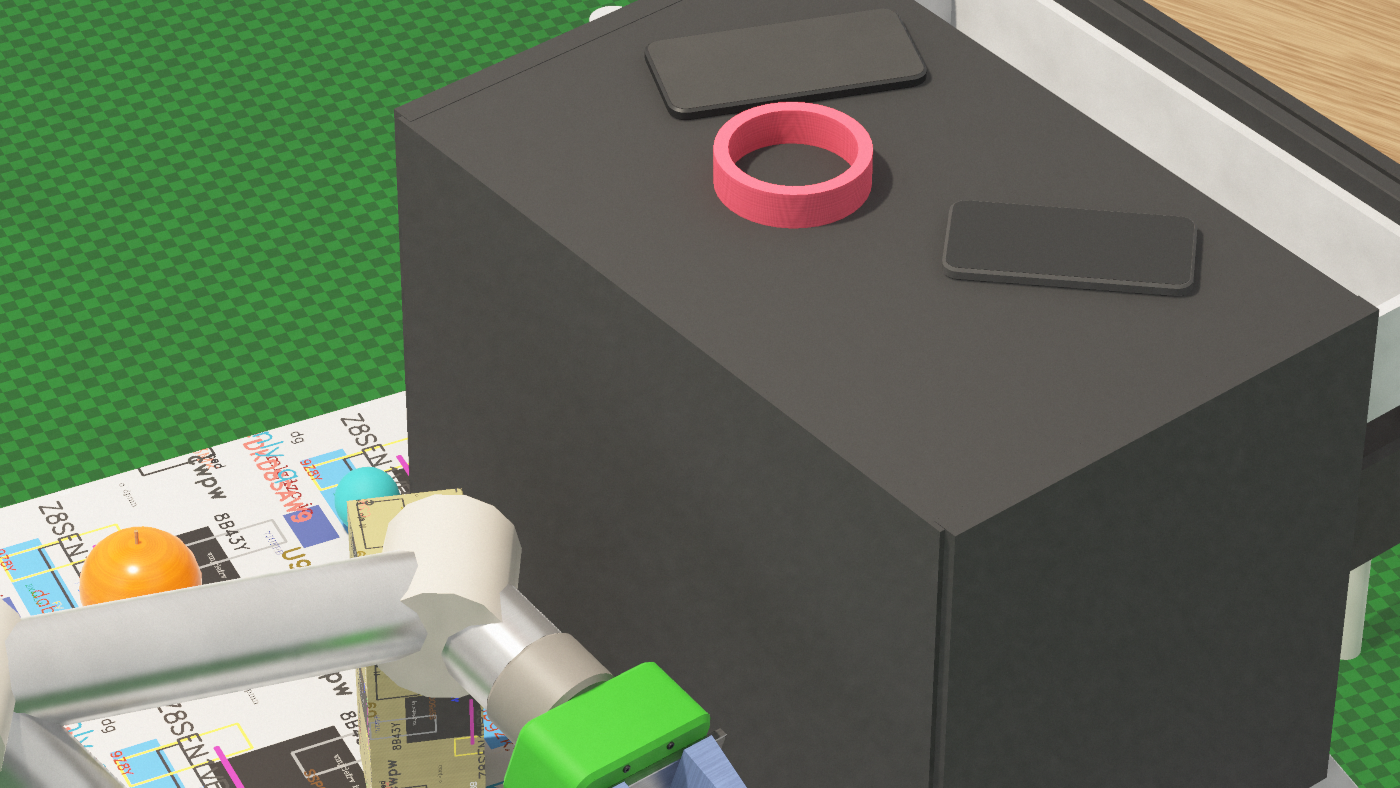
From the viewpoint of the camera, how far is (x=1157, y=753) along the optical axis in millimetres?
2892

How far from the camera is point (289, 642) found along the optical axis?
8.857 feet

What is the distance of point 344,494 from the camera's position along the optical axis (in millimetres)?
3187

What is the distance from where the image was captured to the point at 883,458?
2.703m

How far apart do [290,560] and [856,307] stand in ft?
1.775

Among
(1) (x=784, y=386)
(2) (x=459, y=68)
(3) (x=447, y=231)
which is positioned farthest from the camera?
(2) (x=459, y=68)

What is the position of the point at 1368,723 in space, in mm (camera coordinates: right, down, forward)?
(553, 272, 4101)

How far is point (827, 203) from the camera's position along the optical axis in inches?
112.66

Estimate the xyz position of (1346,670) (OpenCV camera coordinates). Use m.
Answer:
(0.541, 0.231, 4.152)

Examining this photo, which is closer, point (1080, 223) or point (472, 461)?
point (1080, 223)

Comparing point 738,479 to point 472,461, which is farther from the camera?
point 472,461

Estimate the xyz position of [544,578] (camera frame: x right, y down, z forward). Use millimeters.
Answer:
(-95, 113, 3036)

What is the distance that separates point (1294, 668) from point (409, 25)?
2120mm

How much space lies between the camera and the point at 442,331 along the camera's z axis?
3.014m

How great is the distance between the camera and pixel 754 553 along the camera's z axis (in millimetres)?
2820

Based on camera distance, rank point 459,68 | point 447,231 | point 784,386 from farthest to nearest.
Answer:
point 459,68, point 447,231, point 784,386

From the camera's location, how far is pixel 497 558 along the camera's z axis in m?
2.781

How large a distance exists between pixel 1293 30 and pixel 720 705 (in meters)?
1.341

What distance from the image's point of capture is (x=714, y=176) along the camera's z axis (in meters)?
2.892

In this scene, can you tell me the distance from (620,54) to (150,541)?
0.428m

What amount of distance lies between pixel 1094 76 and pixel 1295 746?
0.440m

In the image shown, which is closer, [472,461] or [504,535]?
[504,535]

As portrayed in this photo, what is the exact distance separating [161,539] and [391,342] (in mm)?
1406
